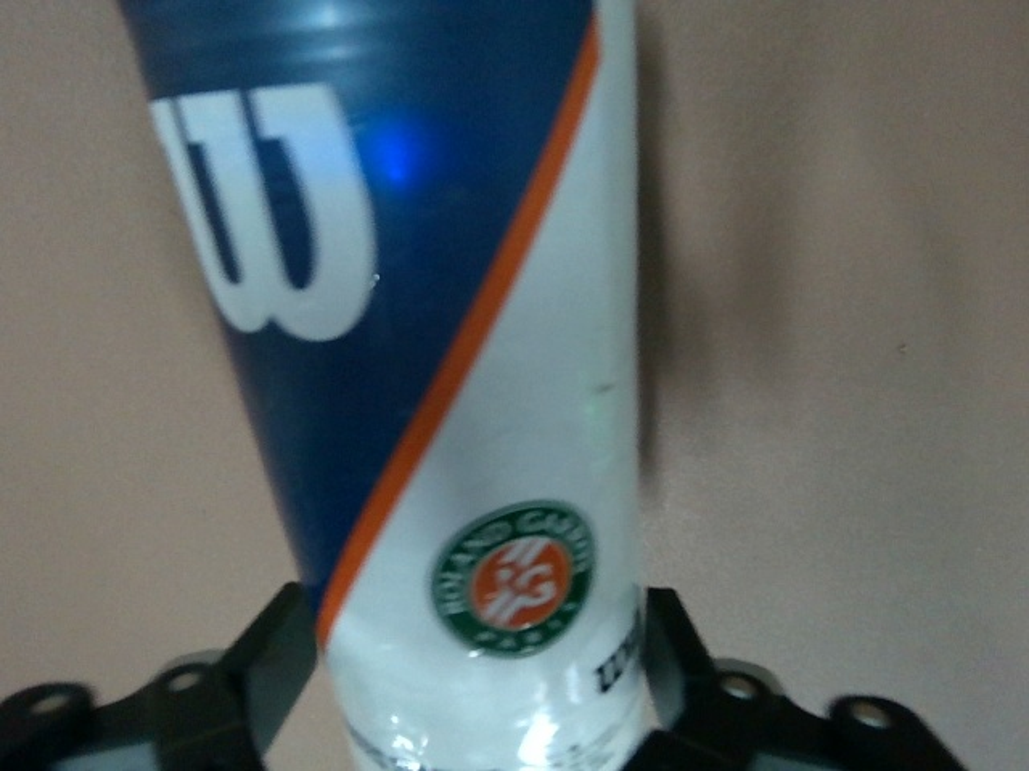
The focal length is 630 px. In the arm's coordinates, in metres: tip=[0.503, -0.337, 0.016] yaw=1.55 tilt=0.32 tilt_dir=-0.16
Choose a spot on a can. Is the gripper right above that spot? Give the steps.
Can: at (405, 172)
Where the gripper would land: (488, 565)
Offset right in the image ≈ 0.002 m
Offset up in the image ≈ 0.117 m
Image right, in the arm's axes = (cos(yaw), sin(yaw)) = (cos(1.55), sin(1.55)) = (0.021, 1.000)
Image up, in the arm's axes = (-sin(yaw), cos(yaw)) = (-1.000, 0.021)
Move = offset right × image right + offset up × image up = 0.002 × (0.021, 1.000) + 0.117 × (-1.000, 0.021) = (-0.117, 0.004) m
New position = tip + move = (0.503, -0.337) + (-0.117, 0.004) = (0.386, -0.333) m
Distance to move = √((-0.117)² + 0.004²) = 0.117 m
Lined up (within 0.02 m)? 0.117 ≥ 0.02, so no
